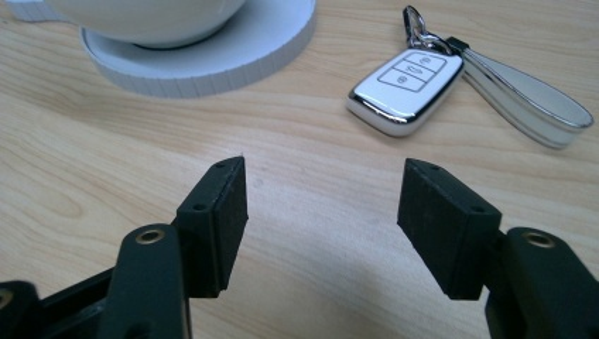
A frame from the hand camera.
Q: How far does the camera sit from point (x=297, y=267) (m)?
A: 0.130
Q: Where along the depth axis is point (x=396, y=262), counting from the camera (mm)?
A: 129
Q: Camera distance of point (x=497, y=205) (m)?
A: 0.142
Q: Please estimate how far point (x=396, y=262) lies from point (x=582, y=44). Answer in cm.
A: 20.7
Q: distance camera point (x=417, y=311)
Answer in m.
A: 0.118
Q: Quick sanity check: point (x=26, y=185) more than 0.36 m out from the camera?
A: No.
